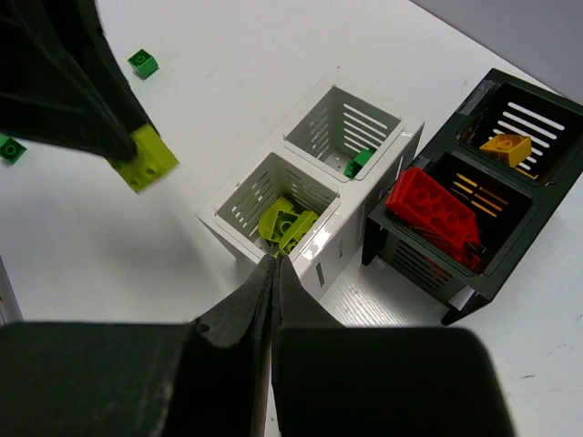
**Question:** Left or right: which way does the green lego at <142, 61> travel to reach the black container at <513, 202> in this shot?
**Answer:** right

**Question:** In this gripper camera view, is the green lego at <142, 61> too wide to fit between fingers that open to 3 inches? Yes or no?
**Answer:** No

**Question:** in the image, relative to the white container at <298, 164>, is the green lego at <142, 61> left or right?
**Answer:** left

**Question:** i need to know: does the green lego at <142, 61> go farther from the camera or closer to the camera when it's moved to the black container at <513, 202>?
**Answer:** closer

